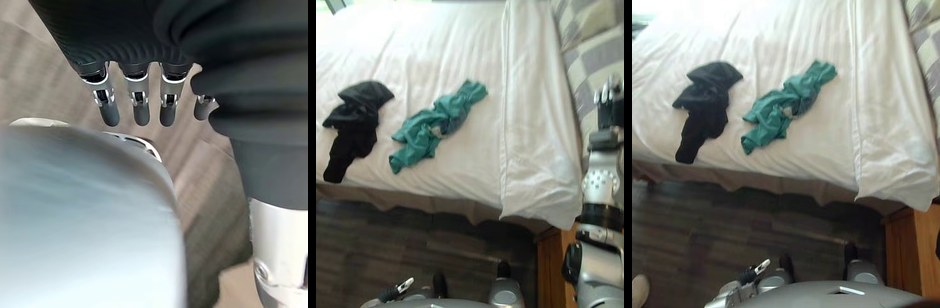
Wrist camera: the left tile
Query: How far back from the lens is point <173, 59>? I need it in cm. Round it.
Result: 8 cm
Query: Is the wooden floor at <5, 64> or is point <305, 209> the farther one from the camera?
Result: The wooden floor at <5, 64>
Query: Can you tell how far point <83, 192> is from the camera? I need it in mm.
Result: 150 mm
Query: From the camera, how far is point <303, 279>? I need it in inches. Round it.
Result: 2 in
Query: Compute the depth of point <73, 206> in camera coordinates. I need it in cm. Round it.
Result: 14 cm
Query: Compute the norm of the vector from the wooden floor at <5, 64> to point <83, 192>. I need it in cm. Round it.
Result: 61 cm
